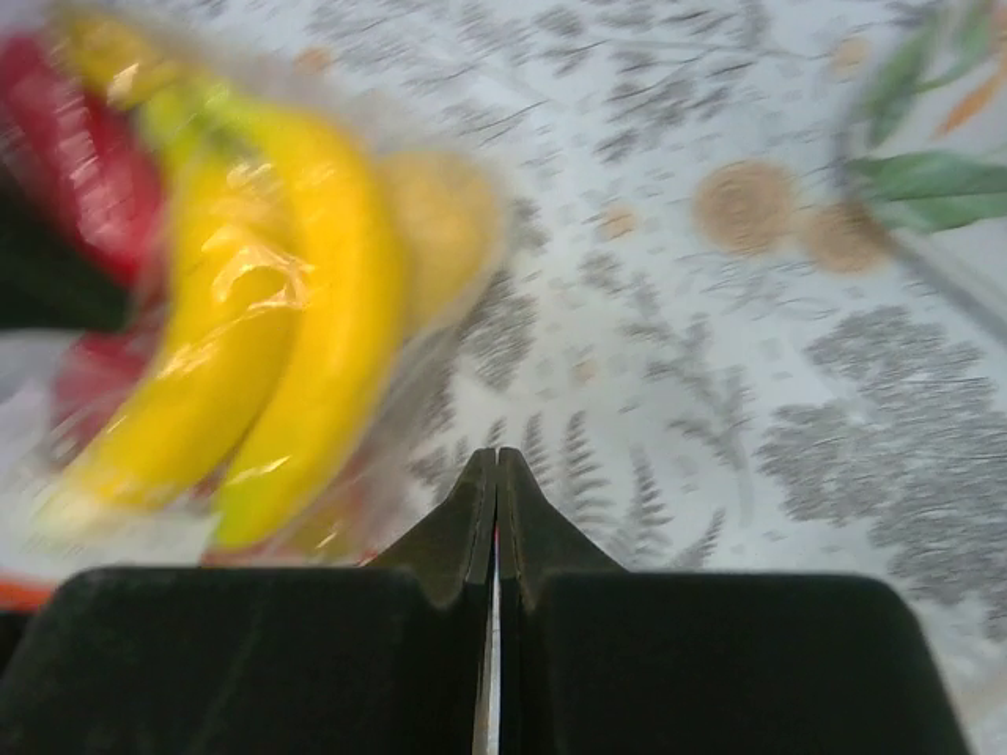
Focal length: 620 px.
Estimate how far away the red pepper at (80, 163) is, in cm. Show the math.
Real span ≈ 3.5 cm
Endpoints: (38, 202), (127, 122)
Span in pixels = √((127 - 38)² + (202 - 122)²) = 120 px
Depth = focal length × real span / span in pixels = 620 × 3.5 / 120 = 18.1 cm
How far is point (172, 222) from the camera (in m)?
0.189
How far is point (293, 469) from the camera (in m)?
0.207
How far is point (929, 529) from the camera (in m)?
0.230
